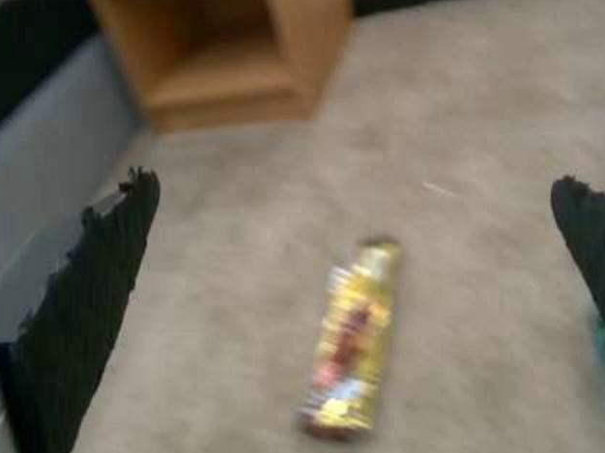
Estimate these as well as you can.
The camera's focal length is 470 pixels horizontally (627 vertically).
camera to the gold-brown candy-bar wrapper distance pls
Estimated at 21.5 in.
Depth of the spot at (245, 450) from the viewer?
I'd estimate 20.7 in.
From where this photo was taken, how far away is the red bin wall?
The camera can't see the red bin wall from here.
